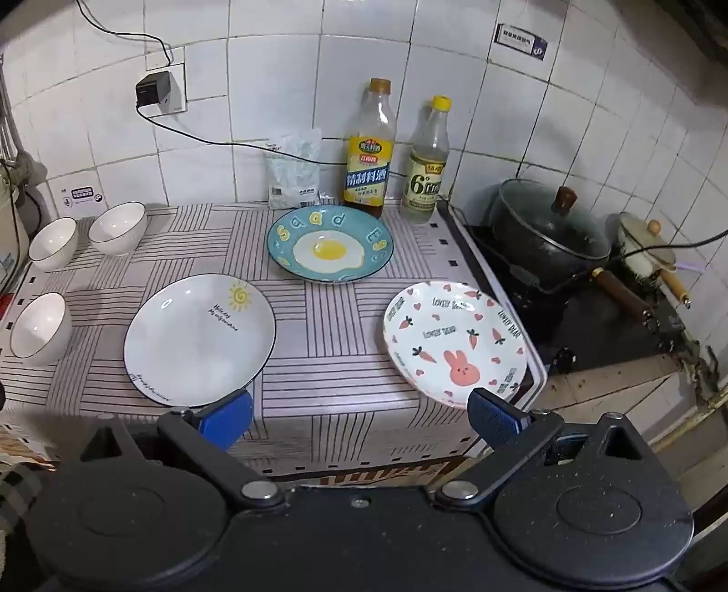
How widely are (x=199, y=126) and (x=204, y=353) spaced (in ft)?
1.331

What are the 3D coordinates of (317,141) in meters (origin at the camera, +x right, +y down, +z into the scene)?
(-0.073, -0.302, 0.532)

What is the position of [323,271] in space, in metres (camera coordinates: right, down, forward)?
(-0.053, -0.065, 0.494)

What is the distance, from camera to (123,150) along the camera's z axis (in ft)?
1.552

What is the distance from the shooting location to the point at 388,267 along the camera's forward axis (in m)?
0.530

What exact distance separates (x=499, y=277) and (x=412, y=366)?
1.048 feet

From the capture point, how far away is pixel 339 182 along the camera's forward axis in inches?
24.60

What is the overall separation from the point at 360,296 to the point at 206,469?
0.425m

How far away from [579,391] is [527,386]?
28.0cm

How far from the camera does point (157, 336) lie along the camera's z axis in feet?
1.252

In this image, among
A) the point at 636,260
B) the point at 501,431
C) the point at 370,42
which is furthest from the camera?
the point at 636,260

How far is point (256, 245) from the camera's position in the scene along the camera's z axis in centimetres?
52.8

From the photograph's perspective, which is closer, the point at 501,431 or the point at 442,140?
the point at 501,431

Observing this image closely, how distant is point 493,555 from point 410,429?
0.387m

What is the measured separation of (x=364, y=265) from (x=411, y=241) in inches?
4.81

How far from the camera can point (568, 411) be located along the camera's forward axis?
1.850 ft

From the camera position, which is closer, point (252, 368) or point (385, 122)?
point (252, 368)

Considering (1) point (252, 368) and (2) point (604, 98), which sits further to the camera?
(2) point (604, 98)

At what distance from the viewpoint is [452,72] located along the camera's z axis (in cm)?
47.3

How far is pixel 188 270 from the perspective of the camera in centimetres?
47.9

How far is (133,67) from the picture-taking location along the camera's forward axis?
0.359m

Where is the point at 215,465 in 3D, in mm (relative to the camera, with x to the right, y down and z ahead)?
(-31, 32, 63)

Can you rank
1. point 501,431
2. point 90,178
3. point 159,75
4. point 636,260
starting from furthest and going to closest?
point 636,260 > point 90,178 > point 159,75 > point 501,431
